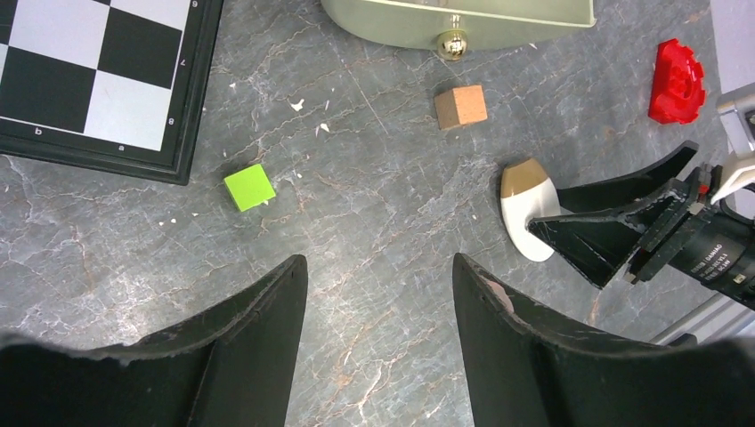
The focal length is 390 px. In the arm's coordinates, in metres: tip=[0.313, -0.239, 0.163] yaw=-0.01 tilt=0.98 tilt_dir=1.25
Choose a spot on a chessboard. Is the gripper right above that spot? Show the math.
Chessboard: pixel (106, 60)
Where the gripper would land: (296, 245)
Error right in the picture ≈ -0.111 m
Error up in the picture ≈ 0.104 m
Picture right, in the arm's axes = (cos(yaw), sin(yaw)) = (cos(-0.01), sin(-0.01)) = (1.000, -0.010)
Picture up, in the arm's axes = (-sin(yaw), cos(yaw)) = (0.010, 1.000)
Move = error right × picture right + error up × picture up = -0.111 × (1.000, -0.010) + 0.104 × (0.010, 1.000) = (-0.110, 0.105) m
New position = tip + move = (0.313, -0.239) + (-0.110, 0.105) = (0.203, -0.134) m
Length of the move = √((-0.110)² + 0.105²) = 0.152 m
Lined up (within 0.02 m)? 0.152 ≥ 0.02, so no
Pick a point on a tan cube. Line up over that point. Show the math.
Tan cube: pixel (459, 102)
Where the gripper would land: (296, 245)
Error right in the picture ≈ 0.125 m
Error up in the picture ≈ 0.113 m
Picture right, in the arm's axes = (cos(yaw), sin(yaw)) = (cos(-0.01), sin(-0.01)) = (1.000, -0.010)
Picture up, in the arm's axes = (-sin(yaw), cos(yaw)) = (0.010, 1.000)
Move = error right × picture right + error up × picture up = 0.125 × (1.000, -0.010) + 0.113 × (0.010, 1.000) = (0.126, 0.112) m
New position = tip + move = (0.313, -0.239) + (0.126, 0.112) = (0.439, -0.127) m
Length of the move = √(0.126² + 0.112²) = 0.169 m
Lined up before moving (within 0.02 m)? 0.169 ≥ 0.02, so no
